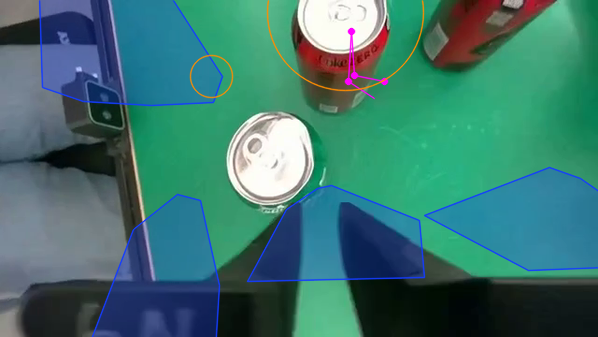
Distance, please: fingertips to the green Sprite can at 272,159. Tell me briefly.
76 millimetres.

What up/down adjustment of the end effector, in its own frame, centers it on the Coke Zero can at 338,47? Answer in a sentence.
That's 59 millimetres up, gripper frame.

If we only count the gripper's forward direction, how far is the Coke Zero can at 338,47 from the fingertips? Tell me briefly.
Around 101 millimetres to go.

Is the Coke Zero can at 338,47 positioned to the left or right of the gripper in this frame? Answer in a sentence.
Pretty sure it's right.

